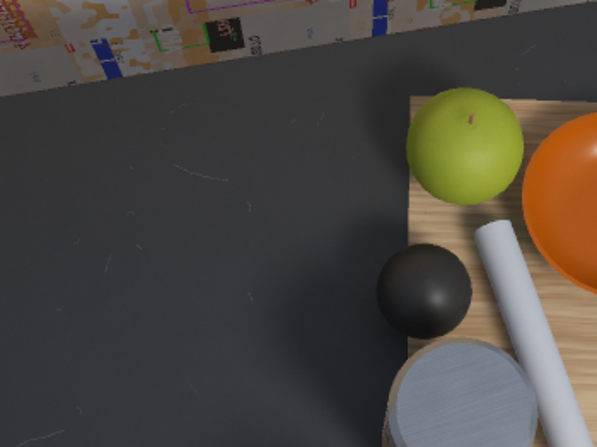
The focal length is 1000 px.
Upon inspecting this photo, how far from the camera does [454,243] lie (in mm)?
624

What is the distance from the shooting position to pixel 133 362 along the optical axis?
611mm

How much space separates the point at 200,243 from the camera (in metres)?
0.636

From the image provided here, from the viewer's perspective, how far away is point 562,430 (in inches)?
21.87

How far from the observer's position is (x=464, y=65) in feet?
2.202

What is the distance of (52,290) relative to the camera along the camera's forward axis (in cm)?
63.0

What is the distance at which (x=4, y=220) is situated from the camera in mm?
648

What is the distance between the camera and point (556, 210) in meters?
0.623

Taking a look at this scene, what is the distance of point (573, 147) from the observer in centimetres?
62.9
